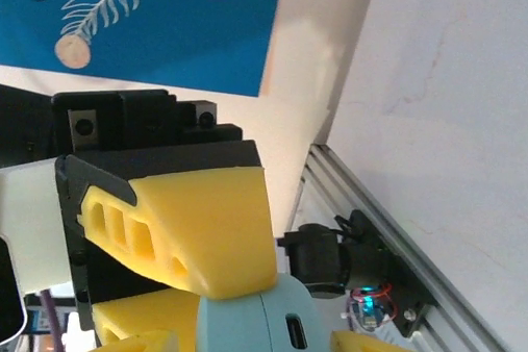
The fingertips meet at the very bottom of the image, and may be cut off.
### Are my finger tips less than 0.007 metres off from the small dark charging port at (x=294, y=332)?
No

